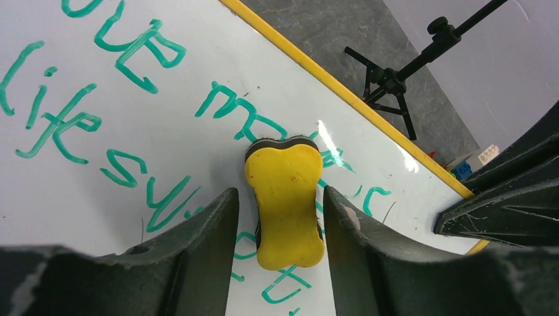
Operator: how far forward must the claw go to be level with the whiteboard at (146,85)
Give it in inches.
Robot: 2.0 in
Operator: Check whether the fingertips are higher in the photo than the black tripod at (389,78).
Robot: no
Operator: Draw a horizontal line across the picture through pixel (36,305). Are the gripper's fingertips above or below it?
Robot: above
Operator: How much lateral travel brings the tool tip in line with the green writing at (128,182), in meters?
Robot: 0.090 m to the left
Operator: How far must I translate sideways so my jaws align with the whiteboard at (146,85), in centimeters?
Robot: 7.3 cm to the left
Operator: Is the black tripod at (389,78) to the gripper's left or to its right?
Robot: right
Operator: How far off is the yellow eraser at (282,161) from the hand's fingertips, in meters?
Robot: 0.023 m
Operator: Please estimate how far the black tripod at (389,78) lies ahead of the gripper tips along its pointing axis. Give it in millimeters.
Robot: 243 mm
